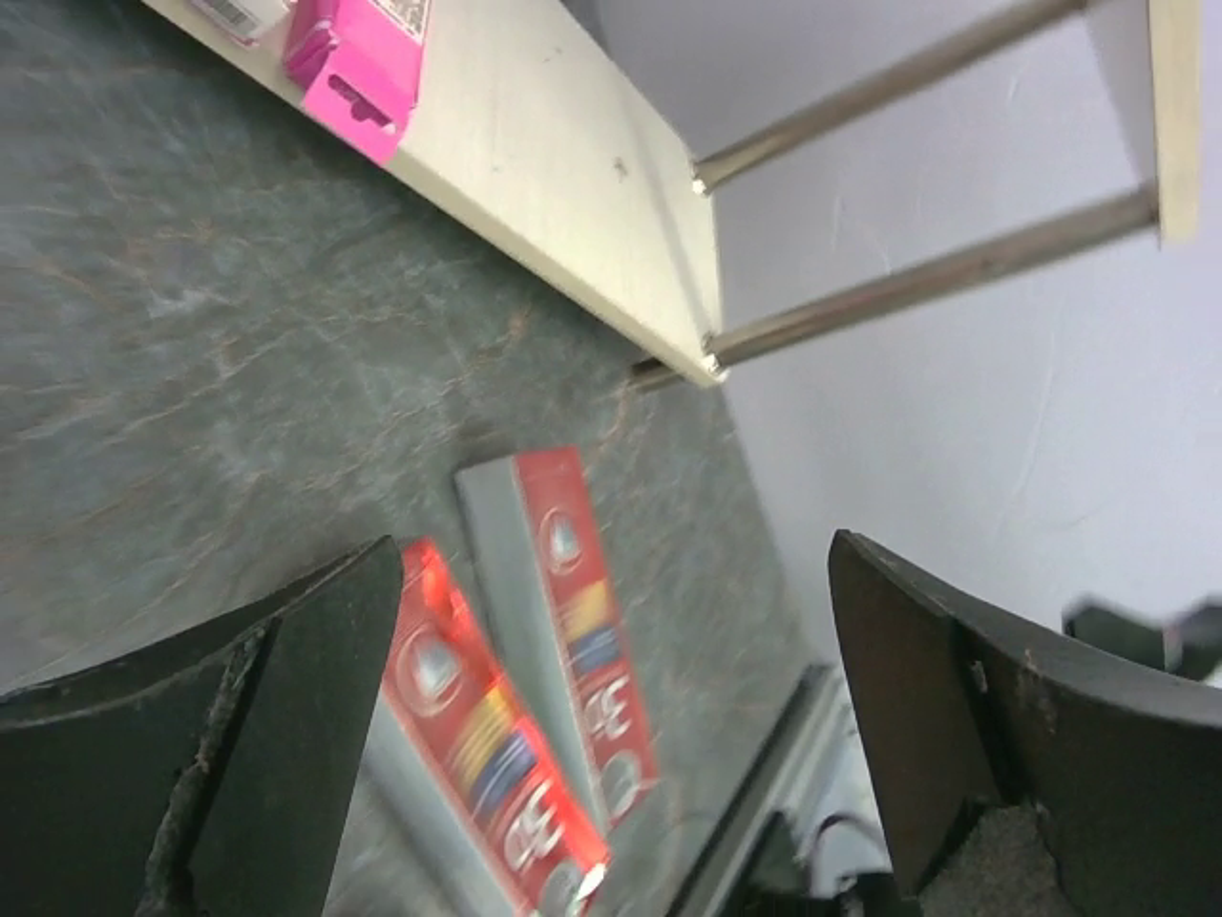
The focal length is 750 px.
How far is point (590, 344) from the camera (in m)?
0.532
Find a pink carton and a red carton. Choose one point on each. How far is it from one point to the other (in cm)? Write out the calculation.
Pink carton: at (354, 56), depth ≈ 26.8 cm
Red carton: at (554, 612), depth ≈ 37.4 cm
Offset in the image plane ≈ 23.0 cm
Depth offset = 37.4 - 26.8 = 10.6 cm
Distance = sqrt(offset in the image plane^2 + depth offset^2) = sqrt(23.0^2 + 10.6^2) = 25.3 cm
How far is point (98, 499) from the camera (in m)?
0.254
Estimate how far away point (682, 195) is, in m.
0.559
